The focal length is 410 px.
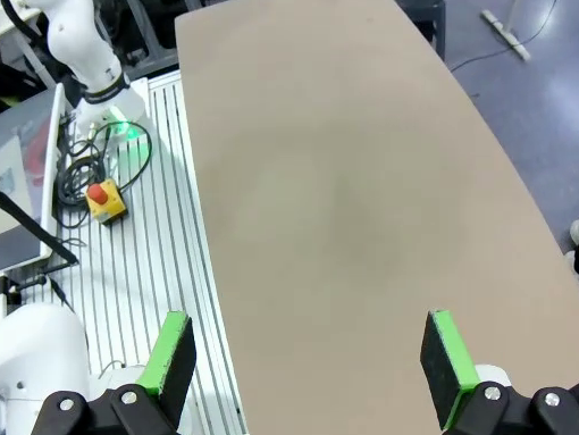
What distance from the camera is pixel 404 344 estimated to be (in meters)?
0.59

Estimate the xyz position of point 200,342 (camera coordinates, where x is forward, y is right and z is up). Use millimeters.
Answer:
(769, -175, -244)

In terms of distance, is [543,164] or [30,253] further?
[543,164]

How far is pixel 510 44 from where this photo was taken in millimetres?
2141

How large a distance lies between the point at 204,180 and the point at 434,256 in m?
0.44

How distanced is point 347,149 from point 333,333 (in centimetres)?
35.2

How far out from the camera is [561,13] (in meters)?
2.28

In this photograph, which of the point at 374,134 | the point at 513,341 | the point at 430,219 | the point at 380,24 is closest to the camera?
the point at 513,341

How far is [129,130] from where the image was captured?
3.417ft

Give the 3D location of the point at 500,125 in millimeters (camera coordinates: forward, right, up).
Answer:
(1856, 1062, 465)

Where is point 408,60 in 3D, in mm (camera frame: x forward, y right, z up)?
(880, 274, 363)

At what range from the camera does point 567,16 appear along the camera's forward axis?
225.5cm

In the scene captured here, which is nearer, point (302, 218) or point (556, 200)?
point (302, 218)

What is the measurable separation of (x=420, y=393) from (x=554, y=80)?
7.346 ft

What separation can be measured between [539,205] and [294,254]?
146.8 cm

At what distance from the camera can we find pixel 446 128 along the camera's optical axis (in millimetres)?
775

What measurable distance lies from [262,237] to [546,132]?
1818 mm

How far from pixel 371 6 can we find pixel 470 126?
0.47 meters

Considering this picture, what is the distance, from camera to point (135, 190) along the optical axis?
0.97 m

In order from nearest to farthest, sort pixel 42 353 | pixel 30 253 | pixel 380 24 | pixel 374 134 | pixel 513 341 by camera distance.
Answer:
1. pixel 42 353
2. pixel 513 341
3. pixel 374 134
4. pixel 30 253
5. pixel 380 24

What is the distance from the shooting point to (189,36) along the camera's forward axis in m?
1.02

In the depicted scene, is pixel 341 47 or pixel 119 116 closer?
pixel 341 47

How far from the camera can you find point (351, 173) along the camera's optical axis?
750 mm
